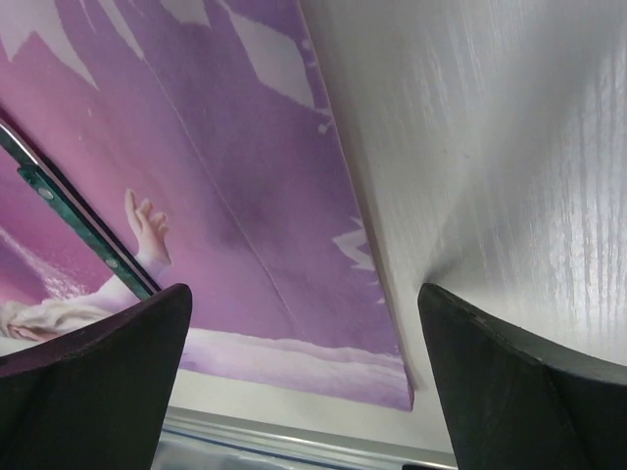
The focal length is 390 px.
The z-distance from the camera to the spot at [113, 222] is 0.173 m.
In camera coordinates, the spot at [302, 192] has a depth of 0.127 m.
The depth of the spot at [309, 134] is 0.110 m.
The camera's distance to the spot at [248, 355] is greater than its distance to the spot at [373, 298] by 0.082 m.
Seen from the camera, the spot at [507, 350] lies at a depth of 0.085 m.
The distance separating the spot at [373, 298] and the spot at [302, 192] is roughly 0.058 m.
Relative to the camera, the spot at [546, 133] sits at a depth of 0.094 m.
